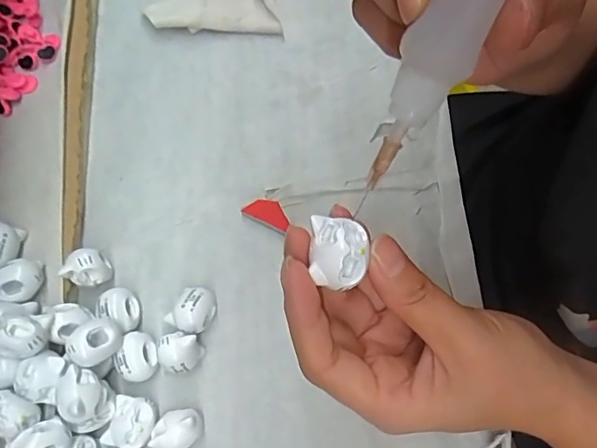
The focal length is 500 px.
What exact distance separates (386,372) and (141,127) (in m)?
0.230

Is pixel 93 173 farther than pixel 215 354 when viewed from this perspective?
Yes

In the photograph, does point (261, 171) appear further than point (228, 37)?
No

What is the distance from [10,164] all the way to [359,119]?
21.3 cm

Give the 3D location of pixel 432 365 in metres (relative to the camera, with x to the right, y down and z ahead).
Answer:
(0.050, 0.052, 0.181)

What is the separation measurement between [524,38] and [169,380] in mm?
238

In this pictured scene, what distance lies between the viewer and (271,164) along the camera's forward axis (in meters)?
0.318

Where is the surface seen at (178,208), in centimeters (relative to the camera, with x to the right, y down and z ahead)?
(-7.1, -0.9, 31.0)

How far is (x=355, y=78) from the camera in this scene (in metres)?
0.336

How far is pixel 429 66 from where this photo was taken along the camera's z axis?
14.4cm

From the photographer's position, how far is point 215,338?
28.4 cm

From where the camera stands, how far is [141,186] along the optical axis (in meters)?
0.316

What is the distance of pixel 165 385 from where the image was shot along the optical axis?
0.909 feet

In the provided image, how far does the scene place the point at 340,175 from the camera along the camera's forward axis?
312 millimetres

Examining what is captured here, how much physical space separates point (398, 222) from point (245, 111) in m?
0.122

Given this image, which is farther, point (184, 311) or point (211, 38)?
point (211, 38)

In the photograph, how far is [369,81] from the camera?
335 mm

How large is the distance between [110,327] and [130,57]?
19.0cm

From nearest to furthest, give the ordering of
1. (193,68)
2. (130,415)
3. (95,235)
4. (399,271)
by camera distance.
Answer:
1. (399,271)
2. (130,415)
3. (95,235)
4. (193,68)

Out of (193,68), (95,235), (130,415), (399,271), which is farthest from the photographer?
(193,68)

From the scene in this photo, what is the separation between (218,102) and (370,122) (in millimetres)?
99

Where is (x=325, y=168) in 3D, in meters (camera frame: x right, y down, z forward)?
(0.017, -0.035, 0.316)

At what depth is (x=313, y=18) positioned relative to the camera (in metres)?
0.357
